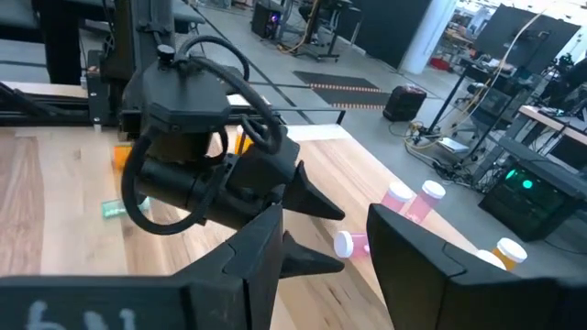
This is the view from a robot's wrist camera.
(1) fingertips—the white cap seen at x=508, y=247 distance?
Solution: 29.7 cm
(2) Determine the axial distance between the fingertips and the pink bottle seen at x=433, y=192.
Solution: 22.8 cm
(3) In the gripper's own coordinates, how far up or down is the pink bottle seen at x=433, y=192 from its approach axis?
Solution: down 9.8 cm
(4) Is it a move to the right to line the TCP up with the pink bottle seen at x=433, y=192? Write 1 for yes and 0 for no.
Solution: 1
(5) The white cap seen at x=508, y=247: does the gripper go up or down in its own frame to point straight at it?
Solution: down
